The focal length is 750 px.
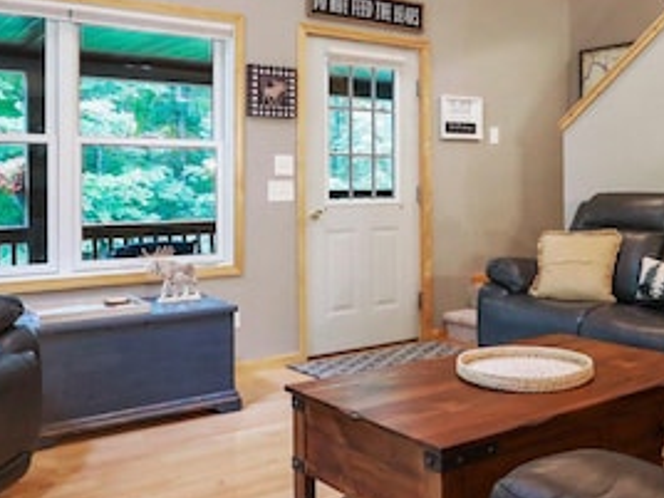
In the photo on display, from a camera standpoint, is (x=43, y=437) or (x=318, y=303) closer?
(x=43, y=437)

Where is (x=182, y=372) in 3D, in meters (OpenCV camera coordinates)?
(-0.66, 0.55, 3.72)

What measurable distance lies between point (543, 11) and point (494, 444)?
14.9ft

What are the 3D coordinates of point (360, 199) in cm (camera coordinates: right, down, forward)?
(21, -33, 502)

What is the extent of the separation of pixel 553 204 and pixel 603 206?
5.33ft

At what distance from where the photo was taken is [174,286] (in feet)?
12.8

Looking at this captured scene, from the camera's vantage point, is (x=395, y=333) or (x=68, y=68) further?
(x=395, y=333)

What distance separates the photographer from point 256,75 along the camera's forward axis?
4456 mm

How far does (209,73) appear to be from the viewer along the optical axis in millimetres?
4513

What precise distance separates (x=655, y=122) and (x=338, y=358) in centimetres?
241

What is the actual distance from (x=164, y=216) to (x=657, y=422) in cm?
310

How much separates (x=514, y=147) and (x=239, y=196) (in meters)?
2.23

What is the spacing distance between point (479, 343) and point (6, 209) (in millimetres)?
2597

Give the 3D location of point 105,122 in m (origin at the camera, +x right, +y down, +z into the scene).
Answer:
(-1.20, -0.70, 4.30)

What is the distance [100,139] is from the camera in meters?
4.27

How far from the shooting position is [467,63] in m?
5.26

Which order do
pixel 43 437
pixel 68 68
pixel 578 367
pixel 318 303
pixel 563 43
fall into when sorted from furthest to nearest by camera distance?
pixel 563 43
pixel 318 303
pixel 68 68
pixel 43 437
pixel 578 367

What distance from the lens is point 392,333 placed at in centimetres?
518

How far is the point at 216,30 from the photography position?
437cm

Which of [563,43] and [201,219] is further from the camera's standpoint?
[563,43]

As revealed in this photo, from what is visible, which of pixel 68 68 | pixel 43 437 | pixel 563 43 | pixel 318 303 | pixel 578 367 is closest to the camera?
pixel 578 367

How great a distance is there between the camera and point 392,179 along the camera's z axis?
514cm

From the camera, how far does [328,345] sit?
4926 millimetres
